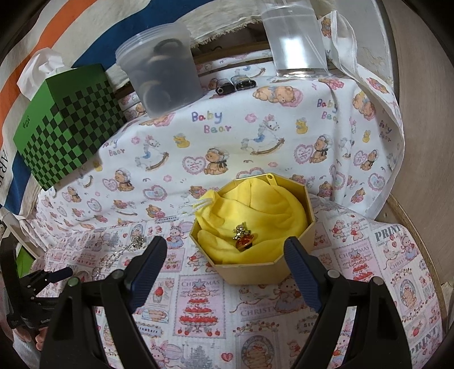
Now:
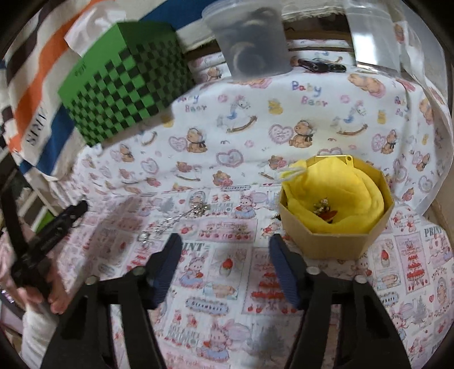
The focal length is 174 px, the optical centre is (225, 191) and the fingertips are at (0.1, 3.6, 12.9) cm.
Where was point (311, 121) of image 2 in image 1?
[220, 148]
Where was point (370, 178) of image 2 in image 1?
[293, 195]
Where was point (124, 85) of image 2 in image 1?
[58, 138]
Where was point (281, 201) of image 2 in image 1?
[192, 234]
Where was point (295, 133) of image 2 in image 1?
[207, 162]
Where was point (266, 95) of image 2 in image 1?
[170, 131]
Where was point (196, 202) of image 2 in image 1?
[136, 235]
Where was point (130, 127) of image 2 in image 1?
[71, 173]
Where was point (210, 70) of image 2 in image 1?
[137, 106]
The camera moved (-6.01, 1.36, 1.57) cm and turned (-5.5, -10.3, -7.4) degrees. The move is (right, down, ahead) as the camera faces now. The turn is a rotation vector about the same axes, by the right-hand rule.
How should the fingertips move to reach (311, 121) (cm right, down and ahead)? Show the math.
In image 1: (220, 148)
Lens distortion: too large to triangulate
Depth by eye ≈ 16.5 cm
Right of the camera ≈ 9.5 cm
Down from the camera ≈ -7.7 cm
From the fingertips = (right, down, depth) − fingertips = (9.5, -7.7, 16.5) − (0.1, 3.6, 12.9) = (9.4, -11.3, 3.6) cm
Between the fingers? no
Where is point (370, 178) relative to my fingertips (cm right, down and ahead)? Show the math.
In image 1: (293, 195)
Lens distortion: too large to triangulate
Depth by eye ≈ 14.4 cm
Right of the camera ≈ 16.2 cm
Down from the camera ≈ -1.4 cm
From the fingertips = (right, down, depth) − fingertips = (16.2, -1.4, 14.4) − (0.1, 3.6, 12.9) = (16.1, -5.0, 1.5) cm
Between the fingers? no
